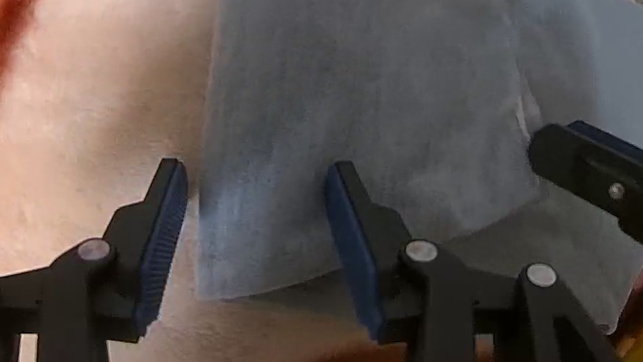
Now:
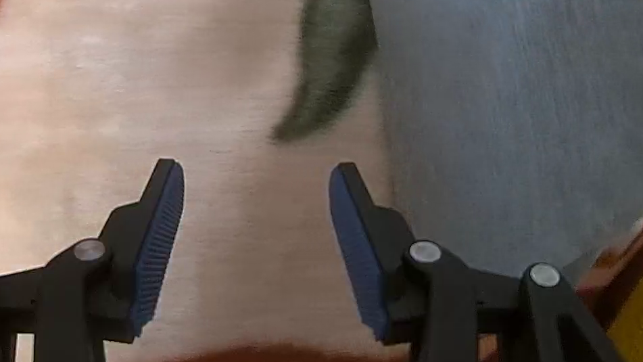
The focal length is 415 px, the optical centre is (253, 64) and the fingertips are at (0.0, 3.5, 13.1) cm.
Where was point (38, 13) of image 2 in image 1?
out of view
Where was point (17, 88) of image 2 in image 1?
[91, 32]
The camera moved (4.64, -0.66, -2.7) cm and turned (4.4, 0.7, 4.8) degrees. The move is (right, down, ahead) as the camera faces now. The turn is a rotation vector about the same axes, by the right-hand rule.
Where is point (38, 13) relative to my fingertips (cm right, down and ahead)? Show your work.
Match in image 1: out of view, so can't triangulate
Estimated depth ≈ 18.2 cm
Right of the camera ≈ -10.5 cm
Down from the camera ≈ -2.5 cm
Offset = (right, down, depth) − fingertips = (-10.5, -2.5, 18.2) − (0.0, 3.5, 13.1) = (-10.5, -6.0, 5.1) cm
Between the fingers? no
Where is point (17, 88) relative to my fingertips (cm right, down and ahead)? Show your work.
Match in image 1: (91, 32)
Lens distortion: too large to triangulate
Estimated depth ≈ 16.2 cm
Right of the camera ≈ -10.4 cm
Down from the camera ≈ 1.1 cm
Offset = (right, down, depth) − fingertips = (-10.4, 1.1, 16.2) − (0.0, 3.5, 13.1) = (-10.4, -2.4, 3.1) cm
Between the fingers? no
